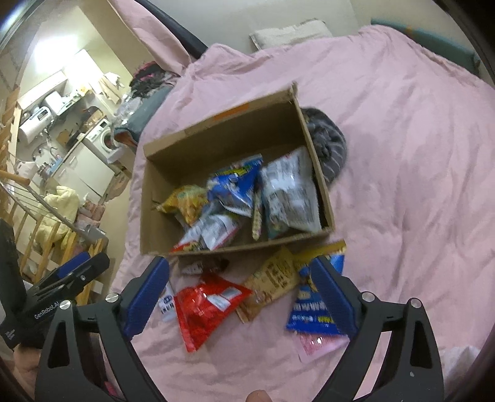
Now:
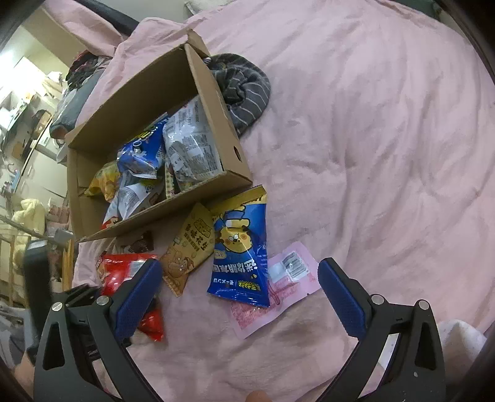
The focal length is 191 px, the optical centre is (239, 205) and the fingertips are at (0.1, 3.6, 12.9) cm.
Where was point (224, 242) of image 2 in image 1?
[311, 285]
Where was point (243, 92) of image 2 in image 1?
[328, 151]
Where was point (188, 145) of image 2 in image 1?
[292, 196]
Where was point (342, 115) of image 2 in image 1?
[404, 186]
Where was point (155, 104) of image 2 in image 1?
[246, 142]
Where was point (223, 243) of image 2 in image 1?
[310, 285]
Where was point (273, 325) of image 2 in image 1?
[336, 352]
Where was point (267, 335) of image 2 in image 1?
[329, 360]
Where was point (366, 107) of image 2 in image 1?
[423, 180]
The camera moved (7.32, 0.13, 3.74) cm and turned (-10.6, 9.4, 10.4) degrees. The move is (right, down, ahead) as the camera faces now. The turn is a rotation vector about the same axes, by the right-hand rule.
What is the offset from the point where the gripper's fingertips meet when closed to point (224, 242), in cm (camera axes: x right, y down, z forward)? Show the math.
Match in image 1: (311, 285)
Lens distortion: too large to triangulate
Depth by eye ≈ 17.7 cm
Right of the camera = (x − centre x) × depth ÷ focal length = (224 − 239) × 17.7 ÷ 191 = -1.4 cm
Down from the camera = (y − centre y) × depth ÷ focal length = (242 − 205) × 17.7 ÷ 191 = 3.4 cm
Offset = (right, down, depth) − fingertips = (-1.4, 3.4, 17.7) − (0.1, 3.6, 12.9) = (-1.5, -0.2, 4.8) cm
Would closing now pinch that exact spot? no
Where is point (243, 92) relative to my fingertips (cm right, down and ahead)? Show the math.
Match in image 1: (328, 151)
Lens distortion: too large to triangulate
Depth by eye ≈ 24.9 cm
Right of the camera ≈ 0.6 cm
Down from the camera ≈ -16.8 cm
Offset = (right, down, depth) − fingertips = (0.6, -16.8, 24.9) − (0.1, 3.6, 12.9) = (0.5, -20.4, 12.0) cm
Would closing now pinch that exact spot? no
